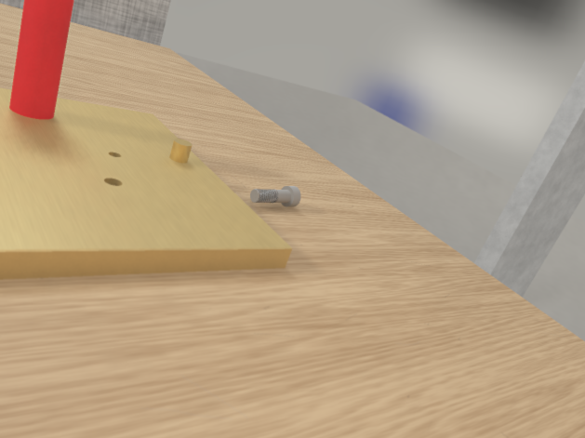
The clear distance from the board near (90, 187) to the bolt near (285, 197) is 0.7 inches.
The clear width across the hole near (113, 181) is 0.3 inches.
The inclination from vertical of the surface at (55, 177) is 90 deg.
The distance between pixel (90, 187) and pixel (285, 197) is 4.6 inches.
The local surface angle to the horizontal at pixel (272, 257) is 90 deg.
